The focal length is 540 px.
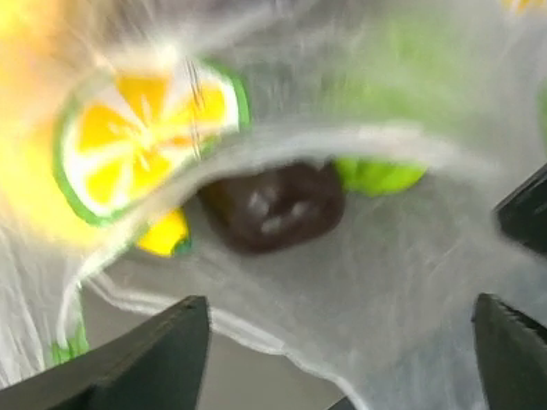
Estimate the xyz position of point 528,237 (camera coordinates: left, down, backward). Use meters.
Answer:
(-0.077, 0.010, -0.156)

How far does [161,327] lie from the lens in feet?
0.396

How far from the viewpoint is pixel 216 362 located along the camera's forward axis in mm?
261

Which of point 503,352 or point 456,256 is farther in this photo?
point 456,256

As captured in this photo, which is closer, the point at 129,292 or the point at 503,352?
the point at 503,352

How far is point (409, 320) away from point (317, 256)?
57 millimetres

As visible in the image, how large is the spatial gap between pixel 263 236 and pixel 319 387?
8.1 centimetres

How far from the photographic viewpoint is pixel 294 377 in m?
0.260

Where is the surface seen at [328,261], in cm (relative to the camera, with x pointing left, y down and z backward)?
(-2.9, 2.9, -27.3)

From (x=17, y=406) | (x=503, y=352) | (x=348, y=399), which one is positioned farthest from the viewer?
(x=348, y=399)

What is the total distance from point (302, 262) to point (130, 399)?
0.590 feet

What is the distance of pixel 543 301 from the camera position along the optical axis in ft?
0.883

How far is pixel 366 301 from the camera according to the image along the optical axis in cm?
26.9

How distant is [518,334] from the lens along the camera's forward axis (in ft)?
0.348

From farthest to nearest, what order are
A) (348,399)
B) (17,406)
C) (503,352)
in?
(348,399) > (503,352) > (17,406)

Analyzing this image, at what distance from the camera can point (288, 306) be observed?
10.54 inches

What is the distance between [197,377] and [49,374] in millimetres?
53

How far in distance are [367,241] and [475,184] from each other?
0.069 metres

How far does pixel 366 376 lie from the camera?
26.0 cm

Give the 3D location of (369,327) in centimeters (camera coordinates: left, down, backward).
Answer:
(-4.8, 6.2, -26.6)

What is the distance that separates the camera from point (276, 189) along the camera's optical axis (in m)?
0.239

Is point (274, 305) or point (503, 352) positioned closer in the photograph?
point (503, 352)

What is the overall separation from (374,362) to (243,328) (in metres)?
0.067
